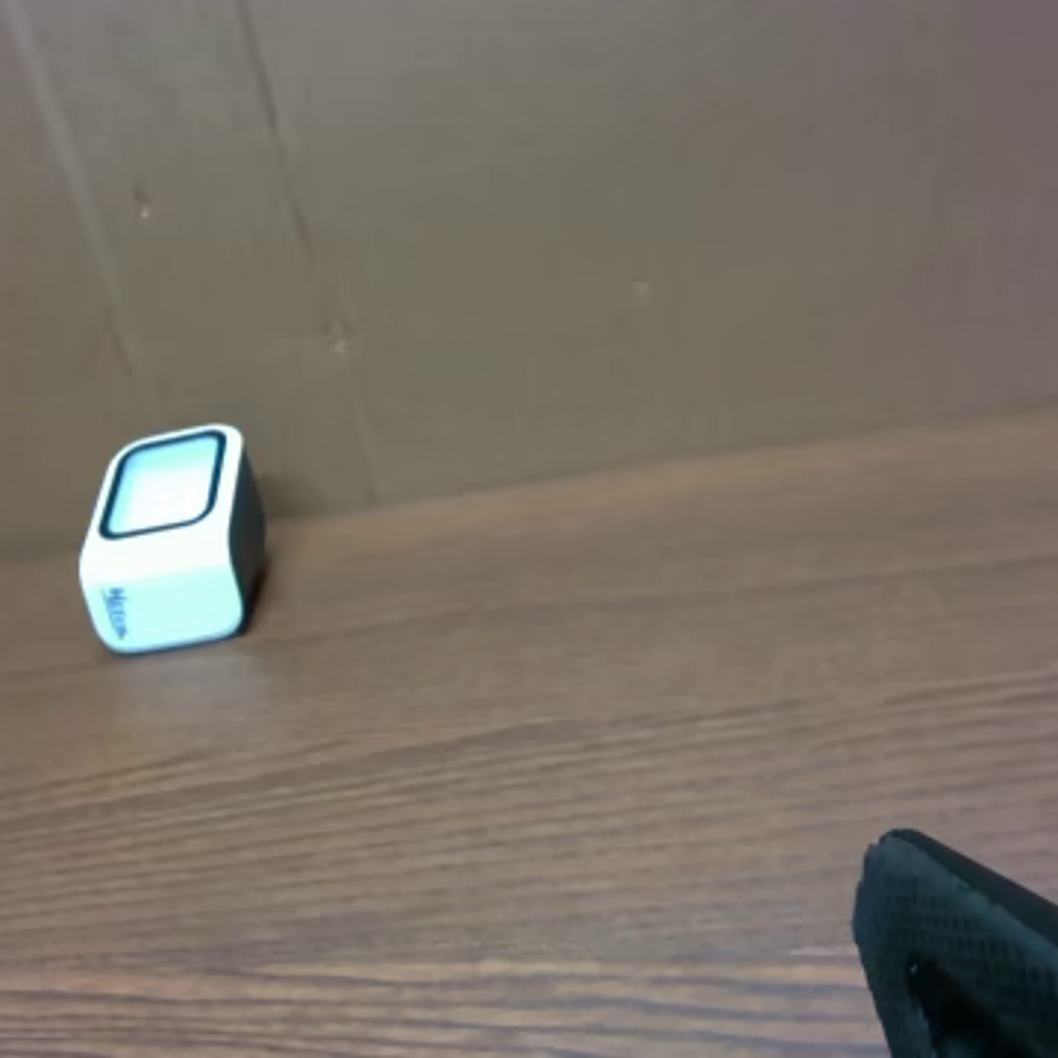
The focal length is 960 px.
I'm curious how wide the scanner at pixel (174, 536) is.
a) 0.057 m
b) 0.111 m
b
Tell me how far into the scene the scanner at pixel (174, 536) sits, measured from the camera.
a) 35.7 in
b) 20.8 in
b
